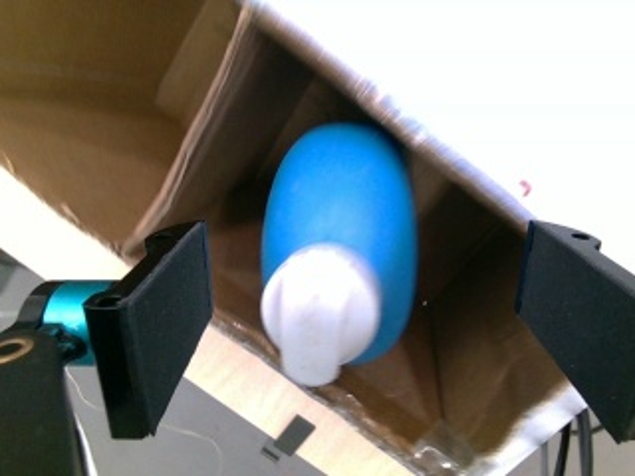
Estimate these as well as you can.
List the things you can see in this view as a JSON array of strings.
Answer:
["blue bottle with a white top", "cardboard box with compartments", "two black gripper fingers", "white surface", "black cables"]
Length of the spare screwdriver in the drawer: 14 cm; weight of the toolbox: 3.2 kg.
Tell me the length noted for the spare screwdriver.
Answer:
14 cm
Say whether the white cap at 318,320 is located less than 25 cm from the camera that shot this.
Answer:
Yes.
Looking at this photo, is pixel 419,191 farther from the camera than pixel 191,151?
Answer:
Yes.
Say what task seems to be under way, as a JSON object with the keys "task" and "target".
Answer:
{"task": "picking up an item from a box, or placing it there", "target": "blue bottle with a white top"}
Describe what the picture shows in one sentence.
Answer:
A blue bottle with a white top sits in a compartment of an open cardboard box, seen from above between two black gripper fingers.
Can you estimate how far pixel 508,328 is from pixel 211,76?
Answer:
24.4 cm.
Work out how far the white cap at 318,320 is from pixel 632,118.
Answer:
25.8 cm.
